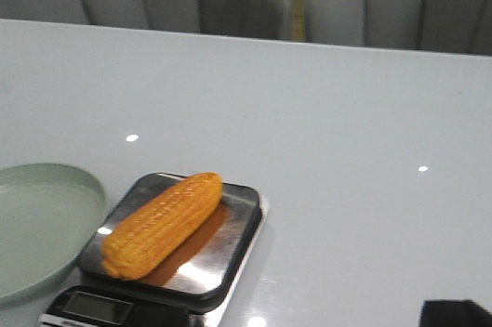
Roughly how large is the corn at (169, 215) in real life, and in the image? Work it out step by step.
Actual size ≈ 12.9 cm
Edges: (107, 273), (214, 174)
Size in the image = √((214 − 107)² + (273 − 174)²) = 146 px
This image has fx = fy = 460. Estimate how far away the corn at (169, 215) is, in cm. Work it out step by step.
Distance from the camera = focal length × actual size ÷ size in the image = 460 × 12.9 ÷ 146 = 40.6 cm
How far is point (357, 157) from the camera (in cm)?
56.8
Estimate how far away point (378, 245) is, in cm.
46.0
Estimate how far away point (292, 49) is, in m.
0.805
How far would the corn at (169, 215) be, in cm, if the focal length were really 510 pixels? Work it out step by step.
Distance from the camera = focal length × actual size ÷ size in the image = 510 × 12.9 ÷ 146 = 45.1 cm
